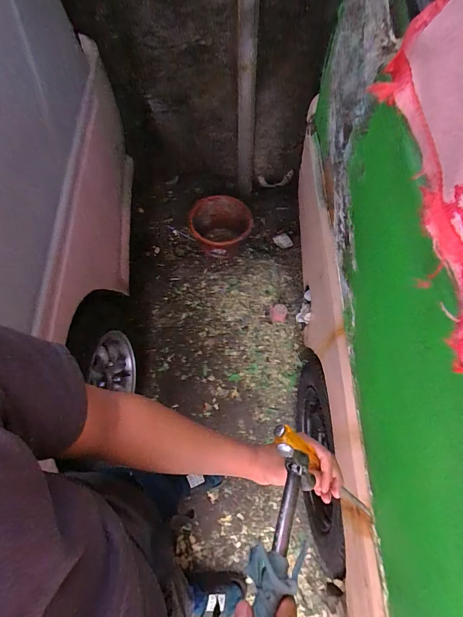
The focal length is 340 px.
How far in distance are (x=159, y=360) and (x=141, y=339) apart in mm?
133

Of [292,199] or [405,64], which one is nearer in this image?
[405,64]

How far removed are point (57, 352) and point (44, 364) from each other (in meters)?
0.036

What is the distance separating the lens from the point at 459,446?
0.986 feet

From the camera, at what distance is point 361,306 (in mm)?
524

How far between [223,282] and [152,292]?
325 millimetres

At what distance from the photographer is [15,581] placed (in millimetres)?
188

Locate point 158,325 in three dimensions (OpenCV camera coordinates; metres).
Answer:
(-0.319, 0.076, 1.468)

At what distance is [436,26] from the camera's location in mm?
328

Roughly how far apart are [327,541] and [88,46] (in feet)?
5.000

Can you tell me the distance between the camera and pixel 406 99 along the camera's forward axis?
36.5 centimetres

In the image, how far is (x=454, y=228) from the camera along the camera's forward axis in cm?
28.4

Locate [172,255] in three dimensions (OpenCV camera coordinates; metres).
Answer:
(-0.284, -0.256, 1.626)

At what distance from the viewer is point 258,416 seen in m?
1.293

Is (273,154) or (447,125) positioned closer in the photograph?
(447,125)

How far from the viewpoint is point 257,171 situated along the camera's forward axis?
1.652m

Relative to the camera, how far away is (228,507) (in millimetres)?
1163

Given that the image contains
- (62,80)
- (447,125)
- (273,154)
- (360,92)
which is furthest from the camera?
(273,154)

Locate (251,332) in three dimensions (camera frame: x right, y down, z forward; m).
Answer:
(0.087, 0.103, 1.430)

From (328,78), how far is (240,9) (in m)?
0.651

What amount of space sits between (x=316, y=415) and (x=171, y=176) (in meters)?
1.254

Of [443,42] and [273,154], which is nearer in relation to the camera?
[443,42]

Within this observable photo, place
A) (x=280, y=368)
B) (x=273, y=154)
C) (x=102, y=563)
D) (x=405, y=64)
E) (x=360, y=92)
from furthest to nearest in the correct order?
1. (x=273, y=154)
2. (x=280, y=368)
3. (x=360, y=92)
4. (x=405, y=64)
5. (x=102, y=563)
